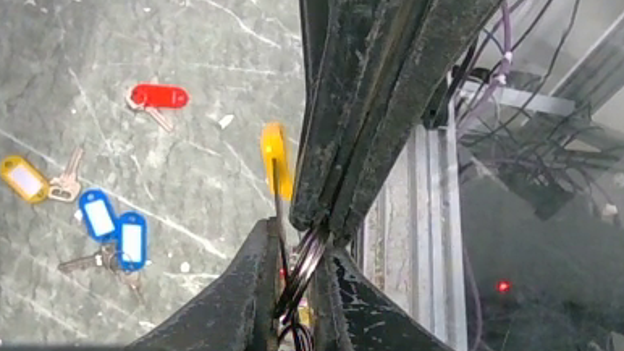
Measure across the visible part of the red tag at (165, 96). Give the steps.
Physical span: about 5.0 cm
Edges: (131, 96), (188, 96)
Span in the image = 188 - 131 = 57 px
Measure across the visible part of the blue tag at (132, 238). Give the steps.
Physical span: about 4.7 cm
Edges: (132, 212), (132, 270)
Span in the image = 270 - 212 = 58 px
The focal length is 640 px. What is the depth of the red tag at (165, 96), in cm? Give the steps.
Depth = focal length * physical span / span in the image = 640 * 5.0 / 57 = 56.1 cm
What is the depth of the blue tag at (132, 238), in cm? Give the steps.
Depth = focal length * physical span / span in the image = 640 * 4.7 / 58 = 51.9 cm
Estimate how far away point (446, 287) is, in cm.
53.5
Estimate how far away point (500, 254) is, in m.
0.565
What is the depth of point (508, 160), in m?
0.623
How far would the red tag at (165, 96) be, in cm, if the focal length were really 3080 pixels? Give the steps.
Depth = focal length * physical span / span in the image = 3080 * 5.0 / 57 = 270.2 cm
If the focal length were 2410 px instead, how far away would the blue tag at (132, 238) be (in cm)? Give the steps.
Depth = focal length * physical span / span in the image = 2410 * 4.7 / 58 = 195.3 cm
